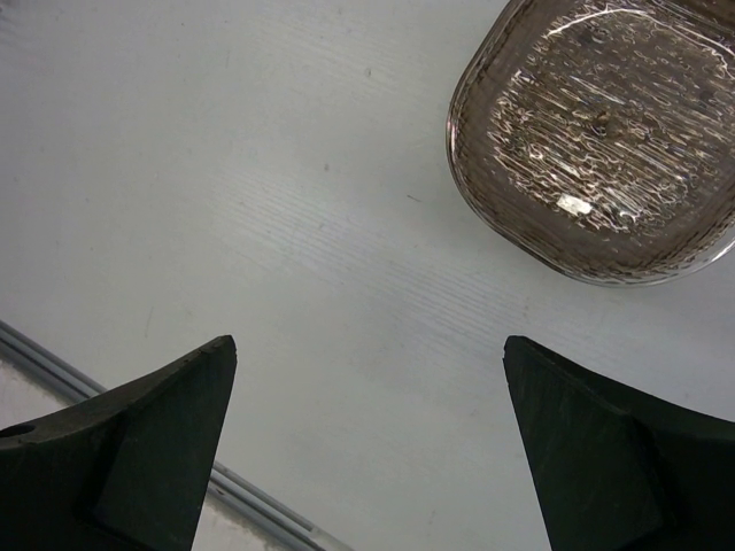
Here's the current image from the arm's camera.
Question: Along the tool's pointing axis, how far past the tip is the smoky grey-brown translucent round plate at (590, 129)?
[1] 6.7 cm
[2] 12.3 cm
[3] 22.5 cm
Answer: 2

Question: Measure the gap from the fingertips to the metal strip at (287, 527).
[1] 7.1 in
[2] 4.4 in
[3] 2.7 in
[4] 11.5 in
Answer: 4

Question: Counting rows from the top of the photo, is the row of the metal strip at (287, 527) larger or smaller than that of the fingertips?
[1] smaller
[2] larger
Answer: 2

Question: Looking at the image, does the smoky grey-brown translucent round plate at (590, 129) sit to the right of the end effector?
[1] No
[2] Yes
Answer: 2

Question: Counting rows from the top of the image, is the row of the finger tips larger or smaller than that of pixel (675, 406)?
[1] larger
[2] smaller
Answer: 2

